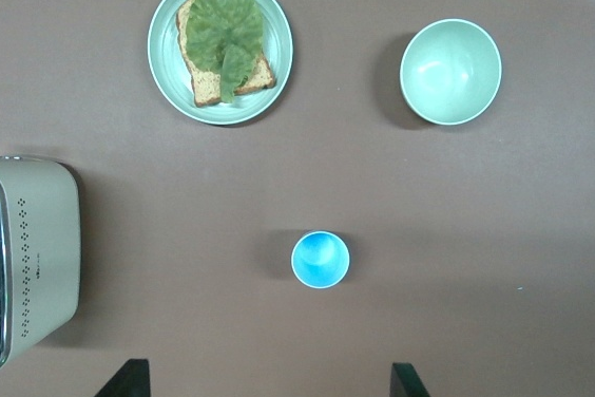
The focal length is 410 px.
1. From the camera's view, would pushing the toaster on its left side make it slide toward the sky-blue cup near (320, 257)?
yes
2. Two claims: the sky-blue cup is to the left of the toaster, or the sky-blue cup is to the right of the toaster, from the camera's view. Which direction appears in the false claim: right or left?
left
